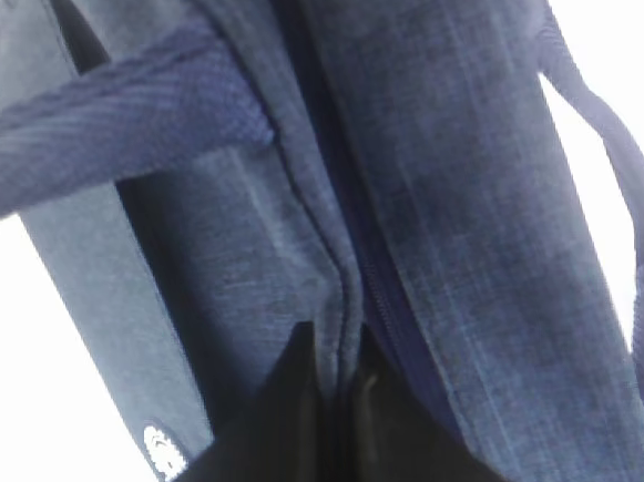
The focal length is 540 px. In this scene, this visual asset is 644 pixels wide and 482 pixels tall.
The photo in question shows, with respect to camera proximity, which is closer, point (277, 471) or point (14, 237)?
point (277, 471)

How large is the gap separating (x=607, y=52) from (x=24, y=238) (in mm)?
379

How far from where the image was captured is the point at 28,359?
0.242 metres

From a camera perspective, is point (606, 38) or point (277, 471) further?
point (606, 38)

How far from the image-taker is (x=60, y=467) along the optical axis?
0.248 m

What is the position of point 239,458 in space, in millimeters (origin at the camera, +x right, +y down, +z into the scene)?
(-11, 28, 72)

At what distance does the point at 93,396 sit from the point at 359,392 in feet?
0.664

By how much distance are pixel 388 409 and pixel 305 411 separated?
1.3 centimetres

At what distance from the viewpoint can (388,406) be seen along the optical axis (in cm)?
8.5

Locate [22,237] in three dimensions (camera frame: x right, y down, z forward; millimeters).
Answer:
(-130, -2, 240)

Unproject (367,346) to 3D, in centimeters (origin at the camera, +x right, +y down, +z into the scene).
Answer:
(0.9, 2.0, 10.6)

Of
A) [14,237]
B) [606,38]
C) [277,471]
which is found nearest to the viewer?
[277,471]

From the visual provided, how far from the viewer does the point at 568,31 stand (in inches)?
14.34

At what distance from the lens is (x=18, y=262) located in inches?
9.44

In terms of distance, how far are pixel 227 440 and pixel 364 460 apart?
1.9 cm

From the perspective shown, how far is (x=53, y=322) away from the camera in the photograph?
0.806ft

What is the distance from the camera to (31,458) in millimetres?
244

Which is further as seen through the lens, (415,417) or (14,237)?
(14,237)

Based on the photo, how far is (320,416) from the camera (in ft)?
0.294

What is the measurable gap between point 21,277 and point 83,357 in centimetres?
4.5

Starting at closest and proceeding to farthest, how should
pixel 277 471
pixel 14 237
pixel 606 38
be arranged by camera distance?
1. pixel 277 471
2. pixel 14 237
3. pixel 606 38

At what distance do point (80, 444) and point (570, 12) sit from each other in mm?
385

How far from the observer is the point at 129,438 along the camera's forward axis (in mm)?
259
